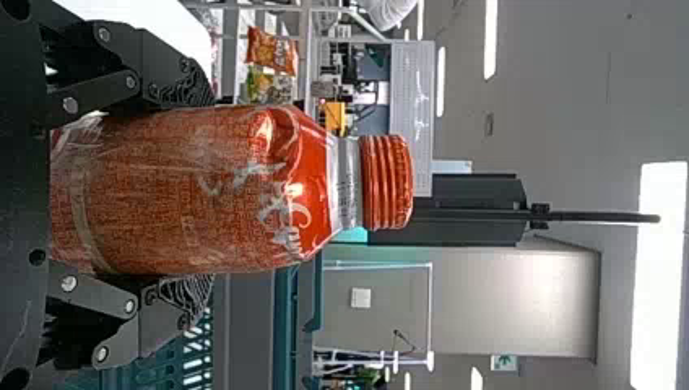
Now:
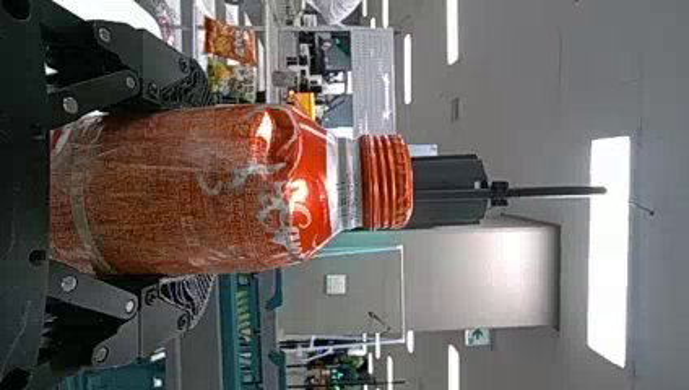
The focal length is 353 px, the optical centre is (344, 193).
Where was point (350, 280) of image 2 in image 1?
[375, 294]
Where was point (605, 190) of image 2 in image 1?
[658, 219]
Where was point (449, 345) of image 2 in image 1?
[472, 368]
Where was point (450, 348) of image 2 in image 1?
[474, 372]
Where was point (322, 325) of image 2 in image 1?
[344, 338]
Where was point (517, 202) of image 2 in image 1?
[558, 226]
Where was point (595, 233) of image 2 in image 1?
[643, 263]
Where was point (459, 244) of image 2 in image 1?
[492, 266]
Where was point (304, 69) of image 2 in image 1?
[336, 78]
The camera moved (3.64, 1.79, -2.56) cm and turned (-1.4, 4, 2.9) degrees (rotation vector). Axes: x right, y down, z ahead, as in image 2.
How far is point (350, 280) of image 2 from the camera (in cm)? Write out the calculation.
Match in image 1: (375, 294)
Lens distortion: small
With the camera's turn undone = (375, 294) rotated by (1.4, -4, -2.9) degrees = (355, 283)
Disparity in x = 355 - 350 = 5 px, too small to triangulate
Estimated depth: about 235.4 cm
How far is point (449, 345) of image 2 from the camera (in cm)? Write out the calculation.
Match in image 1: (472, 368)
Lens distortion: small
With the camera's turn undone = (472, 368) rotated by (1.4, -4, -2.9) degrees = (452, 348)
Disparity in x = 452 - 449 = 3 px, too small to triangulate
Estimated depth: about 447.0 cm
